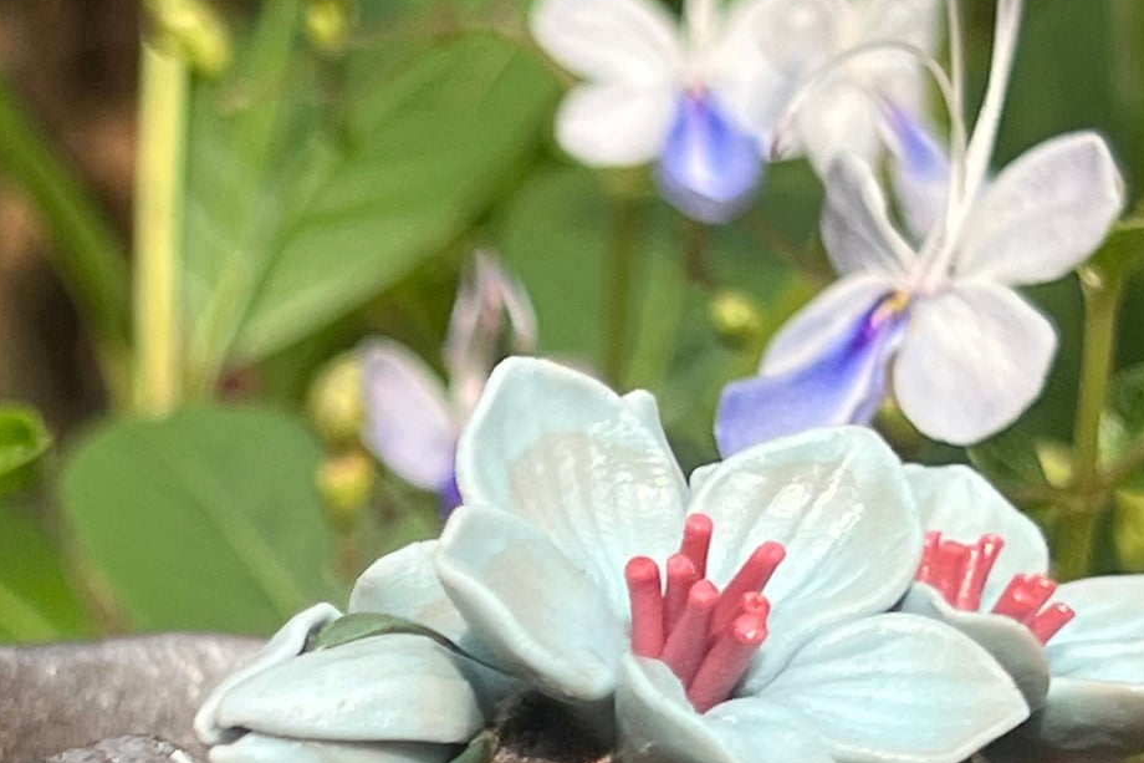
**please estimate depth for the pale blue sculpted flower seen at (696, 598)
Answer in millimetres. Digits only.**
263

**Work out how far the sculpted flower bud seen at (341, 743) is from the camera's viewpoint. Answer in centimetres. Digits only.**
25.7

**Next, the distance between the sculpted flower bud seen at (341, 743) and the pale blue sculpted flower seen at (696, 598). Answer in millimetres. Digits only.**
24

